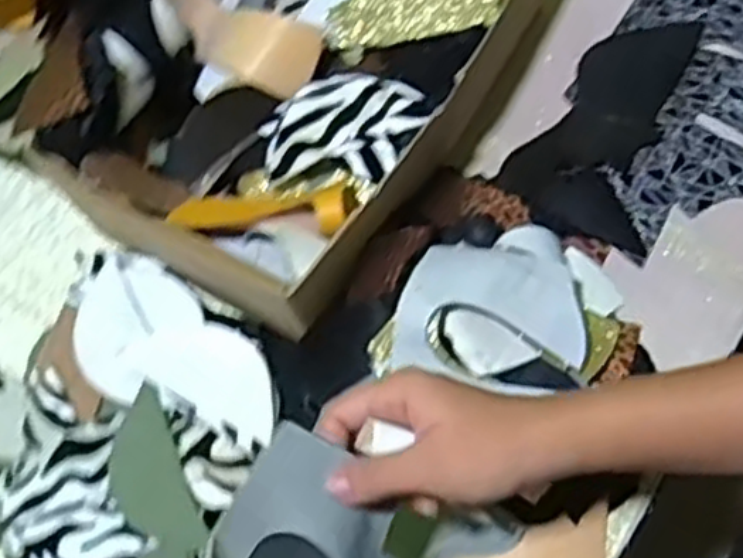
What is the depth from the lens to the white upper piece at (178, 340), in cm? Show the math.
Edges: (72, 329), (274, 393)
Actual size across the line of sight ≈ 13.4 cm
Size in pixels = √((274 − 72)² + (393 − 329)²) = 212 px
Focal length ≈ 930 px
Depth = focal length × actual size / size in pixels = 930 × 13.4 / 212 = 58.8 cm
